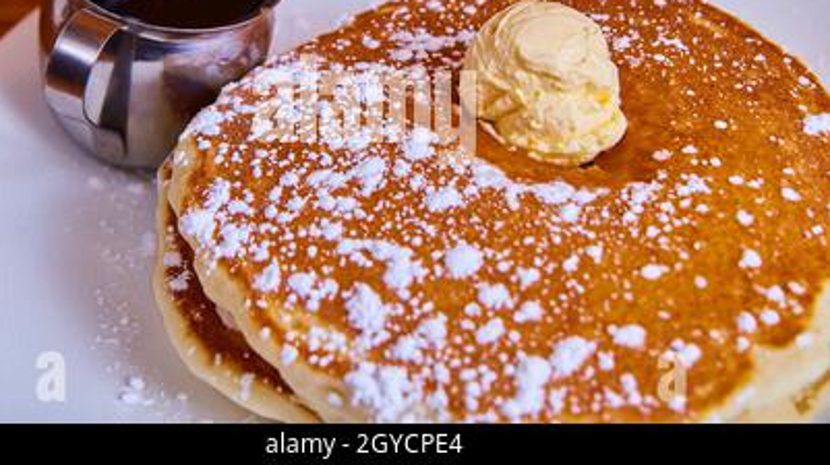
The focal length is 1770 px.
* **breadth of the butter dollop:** 0.04 meters.
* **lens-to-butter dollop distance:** 0.38 meters.
